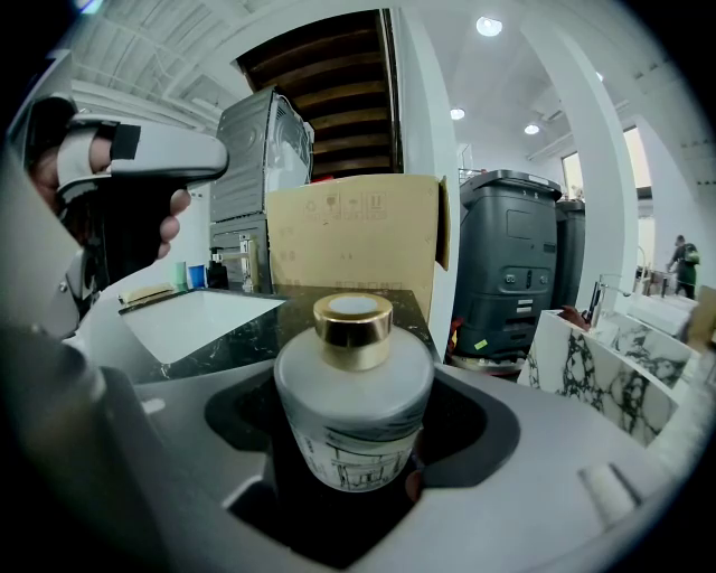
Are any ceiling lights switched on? Yes, several are lit.
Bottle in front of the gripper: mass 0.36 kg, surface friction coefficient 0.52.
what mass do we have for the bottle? The bottle's mass is given as 0.36 kg.
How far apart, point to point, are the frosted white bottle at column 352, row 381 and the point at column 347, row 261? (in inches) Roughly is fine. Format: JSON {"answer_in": 17}
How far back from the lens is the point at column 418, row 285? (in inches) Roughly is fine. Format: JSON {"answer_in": 18}
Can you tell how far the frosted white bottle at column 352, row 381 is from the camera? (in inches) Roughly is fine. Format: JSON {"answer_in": 3}
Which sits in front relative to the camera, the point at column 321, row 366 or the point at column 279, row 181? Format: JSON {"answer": "point at column 321, row 366"}
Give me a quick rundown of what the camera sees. A wide fisheye view of a bright white room, with a frosted, gold-capped bottle held in or just in front of the gripper. Behind it are a dark marbled counter with a sink, a large cardboard piece and tall dark grey bins. Part of a hand on a black grip shows at the left, and a person stands far off on the right.
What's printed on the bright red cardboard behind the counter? It's tan, not red; faint packaging symbols are printed on it.
